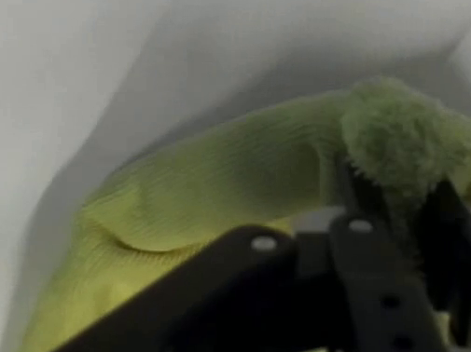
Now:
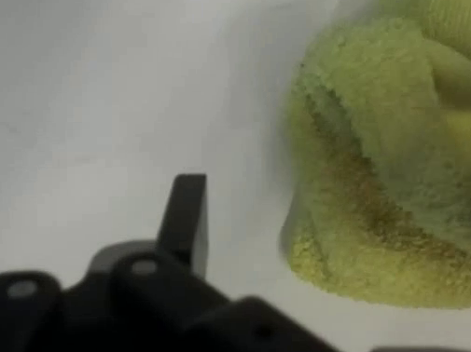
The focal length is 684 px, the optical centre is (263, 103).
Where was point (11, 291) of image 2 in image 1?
on the gripper
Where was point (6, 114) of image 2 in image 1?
out of view
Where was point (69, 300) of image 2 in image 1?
on the gripper
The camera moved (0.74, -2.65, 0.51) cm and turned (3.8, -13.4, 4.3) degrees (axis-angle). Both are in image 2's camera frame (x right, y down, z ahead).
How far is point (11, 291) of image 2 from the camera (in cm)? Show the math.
Match in image 1: it moves with the camera, so can't triangulate
Estimated depth ~ 10.5 cm
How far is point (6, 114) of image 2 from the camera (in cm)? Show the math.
Match in image 1: out of view, so can't triangulate
Estimated depth ~ 25.3 cm
